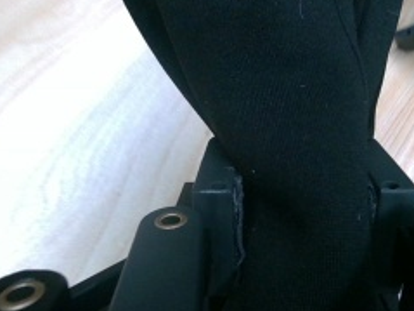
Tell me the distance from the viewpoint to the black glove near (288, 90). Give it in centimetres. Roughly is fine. 8 centimetres.
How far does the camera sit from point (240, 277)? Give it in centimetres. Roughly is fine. 9 centimetres.
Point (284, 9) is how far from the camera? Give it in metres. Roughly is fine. 0.08 metres.
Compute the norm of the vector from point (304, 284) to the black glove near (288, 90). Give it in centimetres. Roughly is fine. 4 centimetres.
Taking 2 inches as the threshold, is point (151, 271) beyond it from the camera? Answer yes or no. Yes.
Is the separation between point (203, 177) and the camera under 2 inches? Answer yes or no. No.
